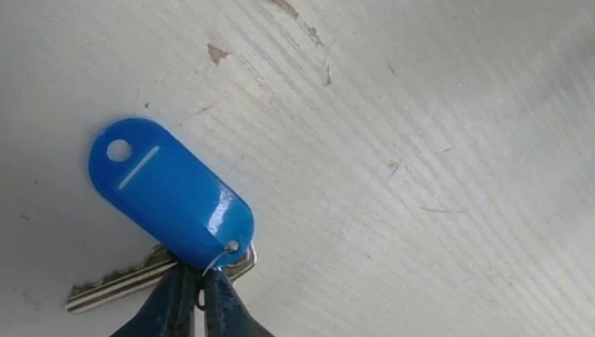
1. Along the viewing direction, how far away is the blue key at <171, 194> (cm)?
The blue key at <171, 194> sits about 13.2 cm away.
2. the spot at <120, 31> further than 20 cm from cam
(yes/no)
no
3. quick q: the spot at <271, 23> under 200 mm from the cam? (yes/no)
yes
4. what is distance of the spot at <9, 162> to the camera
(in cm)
Roughly 11.9 cm from the viewpoint.
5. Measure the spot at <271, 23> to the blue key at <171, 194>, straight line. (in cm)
Somewhere around 4.6 cm.
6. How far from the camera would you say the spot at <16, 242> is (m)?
Somewhere near 0.126 m.
